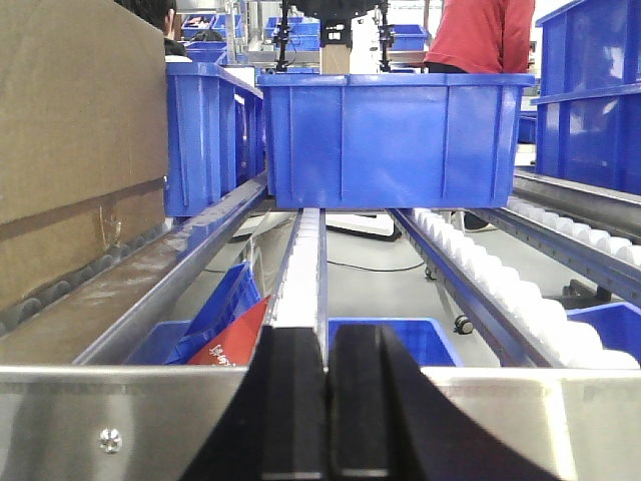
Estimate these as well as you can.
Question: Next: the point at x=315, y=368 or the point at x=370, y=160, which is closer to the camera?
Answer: The point at x=315, y=368.

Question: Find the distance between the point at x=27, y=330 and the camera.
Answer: Around 24.9 cm.

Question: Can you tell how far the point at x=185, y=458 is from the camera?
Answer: 16.9 cm from the camera.

